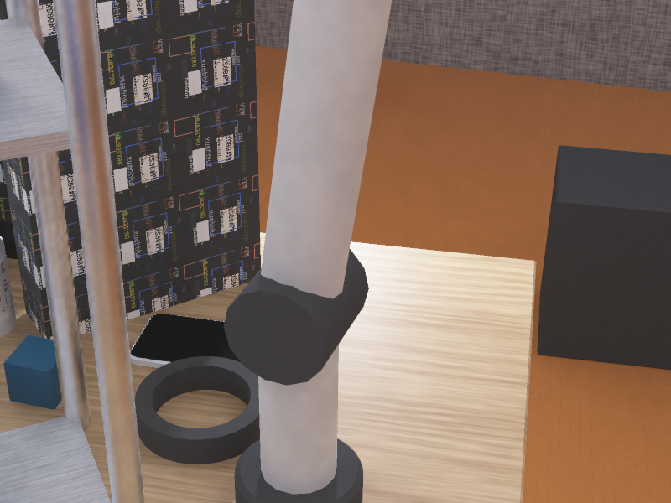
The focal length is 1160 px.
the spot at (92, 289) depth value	25 inches.
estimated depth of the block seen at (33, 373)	35 inches.
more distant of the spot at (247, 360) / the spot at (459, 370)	The spot at (459, 370).
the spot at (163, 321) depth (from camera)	40 inches.
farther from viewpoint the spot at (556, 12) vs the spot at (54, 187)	The spot at (556, 12).
